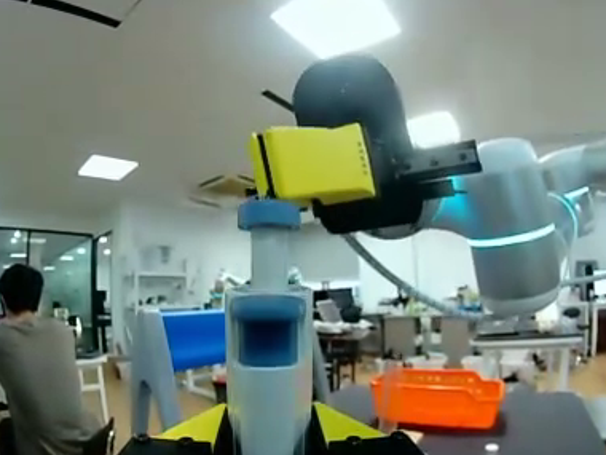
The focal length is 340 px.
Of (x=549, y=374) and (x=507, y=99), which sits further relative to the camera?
(x=507, y=99)

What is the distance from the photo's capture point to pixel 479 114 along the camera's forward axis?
2.863 m

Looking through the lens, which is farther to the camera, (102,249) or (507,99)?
(102,249)

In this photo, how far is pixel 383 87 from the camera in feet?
0.642

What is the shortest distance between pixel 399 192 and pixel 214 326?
11.69 inches

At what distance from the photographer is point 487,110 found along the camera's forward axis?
2788 millimetres

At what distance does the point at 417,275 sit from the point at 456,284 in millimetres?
707

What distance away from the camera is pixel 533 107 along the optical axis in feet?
8.466

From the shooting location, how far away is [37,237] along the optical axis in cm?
443.8

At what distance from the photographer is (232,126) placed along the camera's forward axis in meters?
3.053

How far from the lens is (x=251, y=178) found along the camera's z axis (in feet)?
14.354

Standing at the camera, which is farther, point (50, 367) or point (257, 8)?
point (257, 8)

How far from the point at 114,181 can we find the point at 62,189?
82.0cm

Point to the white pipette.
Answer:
(267, 360)

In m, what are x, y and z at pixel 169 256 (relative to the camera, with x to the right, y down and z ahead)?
(-2.012, 0.404, 4.858)

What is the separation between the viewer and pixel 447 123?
3021 mm

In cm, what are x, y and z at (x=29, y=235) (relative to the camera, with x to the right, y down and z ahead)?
(-451.2, -5.7, 431.3)

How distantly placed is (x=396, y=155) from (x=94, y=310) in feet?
20.486
